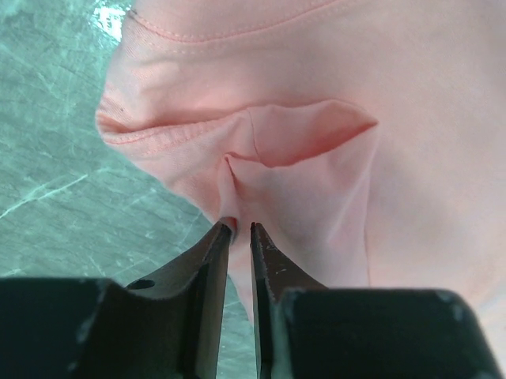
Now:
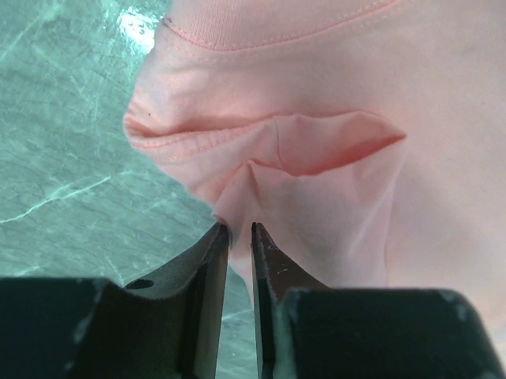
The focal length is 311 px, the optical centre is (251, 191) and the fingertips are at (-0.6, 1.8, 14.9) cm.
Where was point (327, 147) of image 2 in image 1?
[302, 137]
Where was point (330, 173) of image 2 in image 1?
[306, 163]
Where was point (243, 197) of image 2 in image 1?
[222, 191]
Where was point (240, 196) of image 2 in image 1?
[219, 189]
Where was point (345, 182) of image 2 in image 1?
[320, 171]
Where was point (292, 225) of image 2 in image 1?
[271, 216]
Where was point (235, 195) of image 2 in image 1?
[214, 189]
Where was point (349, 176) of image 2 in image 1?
[324, 165]
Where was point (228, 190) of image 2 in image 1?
[207, 184]
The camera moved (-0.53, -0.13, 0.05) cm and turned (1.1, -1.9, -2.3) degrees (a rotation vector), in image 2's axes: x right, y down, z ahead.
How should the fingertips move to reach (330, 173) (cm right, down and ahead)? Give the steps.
Match in image 1: (306, 163)
Lens distortion: small
Corrected for the turn = (306, 163) rotated by (-1.1, 1.9, 2.3) degrees = (318, 171)
Disparity in x = 318 - 330 = -12 px
Pixels from centre = 318 - 251 = 67 px
Depth = (focal length · move right - pixels from centre · move ahead) / disparity = (311 · (-0.53) - 67 · 0.05) / (-12) = (-164.83 - 3.35) / (-12) = -168.18 / (-12) = 14.0 cm
Right of the camera = (x - centre x) · depth / focal length = (330 - 251) · 14.0 / 311 = 3.6 cm
Down from the camera = (y - centre y) · depth / focal length = (173 - 191) · 14.0 / 311 = -0.8 cm
Offset = (right, down, depth) - fingertips = (3.6, -0.8, 14.0) - (-0.6, 1.8, 14.9) = (4.2, -2.6, -0.9) cm
Would the fingertips close on that exact spot? no
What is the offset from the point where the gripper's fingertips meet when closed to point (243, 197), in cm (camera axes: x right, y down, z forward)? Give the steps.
Match in image 1: (222, 191)
Lens distortion: small
Corrected for the turn = (222, 191) rotated by (-1.1, 1.9, 2.3) degrees = (232, 196)
Disparity in x = 232 - 243 = -11 px
Pixels from centre = 232 - 251 = -19 px
Depth = (focal length · move right - pixels from centre · move ahead) / disparity = (311 · (-0.53) - (-19) · 0.05) / (-11) = (-164.83 - (-0.95)) / (-11) = -163.88 / (-11) = 14.9 cm
Right of the camera = (x - centre x) · depth / focal length = (243 - 251) · 14.9 / 311 = -0.4 cm
Down from the camera = (y - centre y) · depth / focal length = (197 - 191) · 14.9 / 311 = 0.3 cm
Offset = (right, down, depth) - fingertips = (-0.4, 0.3, 14.9) - (-0.6, 1.8, 14.9) = (0.2, -1.5, 0.0) cm
Would the fingertips close on that exact spot? maybe
